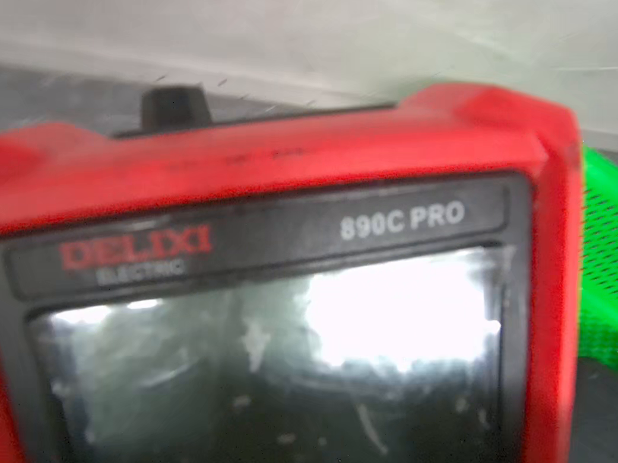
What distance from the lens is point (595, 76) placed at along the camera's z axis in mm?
385

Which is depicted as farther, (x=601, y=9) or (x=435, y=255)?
(x=601, y=9)

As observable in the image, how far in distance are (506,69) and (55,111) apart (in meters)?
0.392

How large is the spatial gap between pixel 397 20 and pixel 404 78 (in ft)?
0.217

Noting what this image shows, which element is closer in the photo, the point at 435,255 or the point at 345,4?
the point at 435,255

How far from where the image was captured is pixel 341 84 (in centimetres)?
38.3

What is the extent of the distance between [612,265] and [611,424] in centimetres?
12.9

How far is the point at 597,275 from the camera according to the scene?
0.366m

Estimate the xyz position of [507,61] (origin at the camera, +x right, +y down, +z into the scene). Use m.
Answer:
(0.179, -0.143, 0.365)

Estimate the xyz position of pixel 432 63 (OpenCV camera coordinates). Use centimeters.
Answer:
(11.1, -14.1, 36.5)

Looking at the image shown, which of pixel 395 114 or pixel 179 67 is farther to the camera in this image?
pixel 179 67

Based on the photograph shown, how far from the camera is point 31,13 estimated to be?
306 mm

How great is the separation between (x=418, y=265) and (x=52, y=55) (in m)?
0.392

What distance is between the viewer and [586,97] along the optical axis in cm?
41.3

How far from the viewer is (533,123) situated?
51 mm

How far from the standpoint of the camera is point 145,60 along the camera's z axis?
34.9 cm

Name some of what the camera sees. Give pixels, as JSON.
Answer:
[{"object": "red meter", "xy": [257, 363]}]

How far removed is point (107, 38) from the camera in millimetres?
329
